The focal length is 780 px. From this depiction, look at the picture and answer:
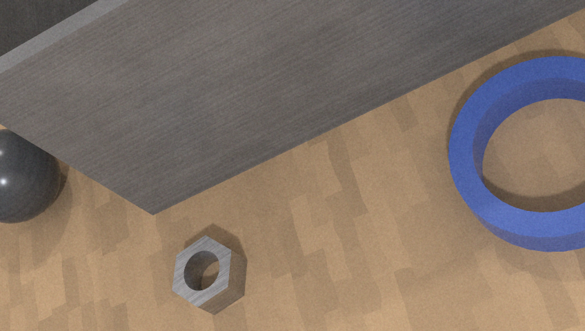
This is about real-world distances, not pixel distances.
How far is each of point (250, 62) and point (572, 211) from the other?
7.09 inches

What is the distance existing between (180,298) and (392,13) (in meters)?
0.218

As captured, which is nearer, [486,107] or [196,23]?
[196,23]

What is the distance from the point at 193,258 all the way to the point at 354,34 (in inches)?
6.59

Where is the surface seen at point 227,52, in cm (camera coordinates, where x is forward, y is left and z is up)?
(40.6, 3.4, 5.9)

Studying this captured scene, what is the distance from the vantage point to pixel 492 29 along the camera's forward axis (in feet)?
1.463

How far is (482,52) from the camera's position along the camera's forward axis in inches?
18.16

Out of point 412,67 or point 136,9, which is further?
point 412,67

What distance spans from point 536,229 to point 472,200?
3.6 centimetres

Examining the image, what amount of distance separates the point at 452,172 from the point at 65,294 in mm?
277

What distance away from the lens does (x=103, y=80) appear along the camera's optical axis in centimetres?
40.1

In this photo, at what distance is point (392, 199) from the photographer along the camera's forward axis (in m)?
0.454

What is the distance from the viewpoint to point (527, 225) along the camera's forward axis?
0.389 m

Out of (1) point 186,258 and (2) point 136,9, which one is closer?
(2) point 136,9

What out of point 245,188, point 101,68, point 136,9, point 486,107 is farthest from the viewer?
point 245,188

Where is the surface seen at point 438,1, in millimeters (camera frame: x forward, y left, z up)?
(413, -77, 87)

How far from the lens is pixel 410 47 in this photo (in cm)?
44.1

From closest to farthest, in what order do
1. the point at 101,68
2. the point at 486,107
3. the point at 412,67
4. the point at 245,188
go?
the point at 101,68, the point at 486,107, the point at 412,67, the point at 245,188

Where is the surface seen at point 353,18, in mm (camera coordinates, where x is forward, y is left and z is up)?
(409, -32, 76)

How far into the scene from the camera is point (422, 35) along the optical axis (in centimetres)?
43.4

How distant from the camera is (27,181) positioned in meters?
0.524

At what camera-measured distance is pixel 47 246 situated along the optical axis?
0.555m

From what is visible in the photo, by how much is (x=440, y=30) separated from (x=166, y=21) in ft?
0.505
